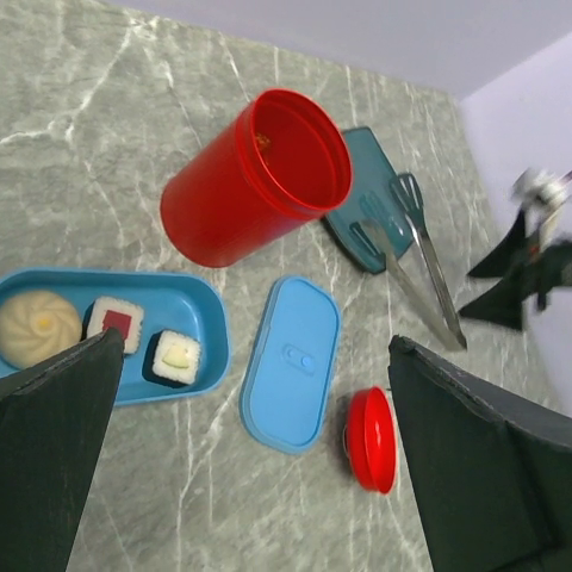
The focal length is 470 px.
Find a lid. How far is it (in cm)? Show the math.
Position in the image: (286, 386)
Endpoints: (273, 447), (307, 280)
Apparent size = sqrt((307 - 273)^2 + (447 - 280)^2) = 170 px
True size: about 18.7 cm
Distance from the camera = focal length * true size / apparent size = 470 * 18.7 / 170 = 51.7 cm
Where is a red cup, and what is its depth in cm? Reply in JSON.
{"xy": [238, 217], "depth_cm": 38.1}
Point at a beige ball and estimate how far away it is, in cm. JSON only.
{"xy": [37, 324], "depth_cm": 32.1}
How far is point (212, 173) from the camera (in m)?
0.378
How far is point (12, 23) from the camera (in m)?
0.407
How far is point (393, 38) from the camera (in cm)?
70.1
